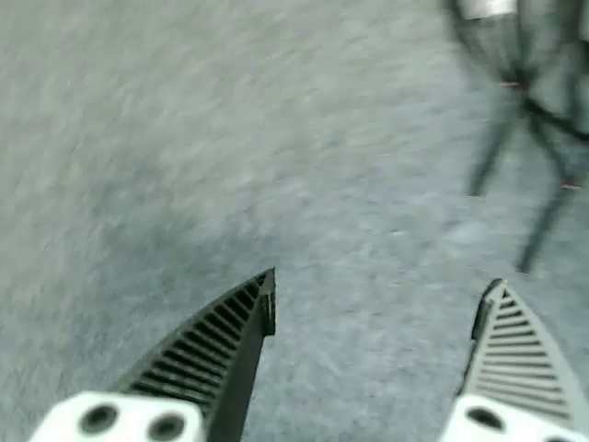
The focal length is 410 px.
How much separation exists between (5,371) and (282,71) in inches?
11.42

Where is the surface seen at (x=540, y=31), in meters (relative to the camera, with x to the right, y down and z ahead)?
(0.143, -0.110, 0.241)

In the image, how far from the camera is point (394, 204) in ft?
0.802

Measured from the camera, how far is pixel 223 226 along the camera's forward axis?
27.2 centimetres

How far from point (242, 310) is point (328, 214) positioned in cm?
15.0

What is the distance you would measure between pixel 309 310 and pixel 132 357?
0.124 meters

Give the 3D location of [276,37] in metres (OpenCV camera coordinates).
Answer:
(-0.012, -0.127, 0.290)

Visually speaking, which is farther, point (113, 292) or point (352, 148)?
point (113, 292)

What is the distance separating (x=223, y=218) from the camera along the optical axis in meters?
0.273

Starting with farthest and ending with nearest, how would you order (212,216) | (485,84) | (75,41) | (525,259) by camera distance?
(75,41) > (212,216) > (485,84) > (525,259)

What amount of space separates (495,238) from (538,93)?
0.086m

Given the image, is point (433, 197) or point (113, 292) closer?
point (433, 197)

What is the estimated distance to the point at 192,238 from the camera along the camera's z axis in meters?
0.276

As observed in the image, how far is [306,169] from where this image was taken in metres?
0.264

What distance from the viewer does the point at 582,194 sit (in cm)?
21.9

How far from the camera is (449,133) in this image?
0.244m

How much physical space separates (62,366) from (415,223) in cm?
25.3

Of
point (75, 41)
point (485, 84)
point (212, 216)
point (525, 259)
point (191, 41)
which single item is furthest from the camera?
point (75, 41)

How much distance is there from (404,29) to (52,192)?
27.6 cm

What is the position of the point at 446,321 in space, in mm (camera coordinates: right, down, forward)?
(83, 54, 225)

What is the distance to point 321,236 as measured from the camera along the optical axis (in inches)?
9.95

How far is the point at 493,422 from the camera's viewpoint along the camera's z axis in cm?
7.2

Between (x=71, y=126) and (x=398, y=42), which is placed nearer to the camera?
(x=398, y=42)
